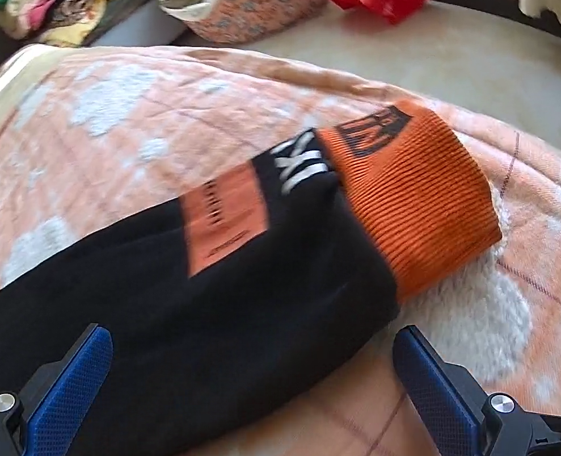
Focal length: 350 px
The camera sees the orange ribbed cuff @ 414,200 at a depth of 109 millimetres.
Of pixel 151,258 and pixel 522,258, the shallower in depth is pixel 522,258.
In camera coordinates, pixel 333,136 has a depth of 146 millimetres.
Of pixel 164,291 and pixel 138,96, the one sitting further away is pixel 138,96.
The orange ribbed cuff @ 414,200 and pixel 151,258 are 121 millimetres apart.
